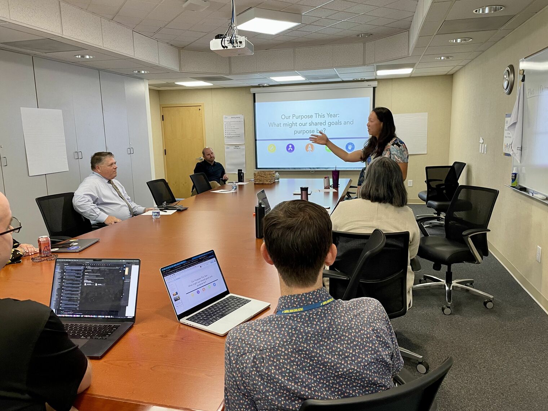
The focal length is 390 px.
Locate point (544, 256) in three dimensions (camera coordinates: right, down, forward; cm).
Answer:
(217, 41, 313)

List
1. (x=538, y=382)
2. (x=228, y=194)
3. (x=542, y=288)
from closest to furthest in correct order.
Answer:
(x=538, y=382) < (x=542, y=288) < (x=228, y=194)

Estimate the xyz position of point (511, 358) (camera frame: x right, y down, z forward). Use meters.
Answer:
(1.50, 0.97, 2.48)

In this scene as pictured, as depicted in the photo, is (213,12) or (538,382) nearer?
(538,382)

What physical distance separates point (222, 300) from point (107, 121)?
5.09 meters

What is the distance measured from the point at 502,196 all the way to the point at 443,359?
2510 millimetres

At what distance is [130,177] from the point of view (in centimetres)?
648

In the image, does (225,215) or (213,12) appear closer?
(225,215)

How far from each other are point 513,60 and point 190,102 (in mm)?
6279

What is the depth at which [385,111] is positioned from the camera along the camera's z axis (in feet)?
11.4

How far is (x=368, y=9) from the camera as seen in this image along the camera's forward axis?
14.1 feet

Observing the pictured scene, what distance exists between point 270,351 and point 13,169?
454 centimetres

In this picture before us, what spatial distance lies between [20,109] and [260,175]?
3.01 metres

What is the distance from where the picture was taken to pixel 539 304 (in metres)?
3.20

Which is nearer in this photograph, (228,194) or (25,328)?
(25,328)

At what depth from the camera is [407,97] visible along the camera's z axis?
7.52m

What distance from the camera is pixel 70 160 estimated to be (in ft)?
17.0

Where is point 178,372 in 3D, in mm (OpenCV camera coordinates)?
(-294, 515, 1206)

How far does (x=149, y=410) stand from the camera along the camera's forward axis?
1060 mm

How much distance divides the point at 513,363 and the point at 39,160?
5.03 m

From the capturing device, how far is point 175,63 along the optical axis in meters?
6.16

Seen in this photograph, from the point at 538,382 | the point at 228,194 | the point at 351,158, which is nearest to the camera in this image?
the point at 538,382

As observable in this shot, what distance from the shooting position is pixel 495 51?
451cm
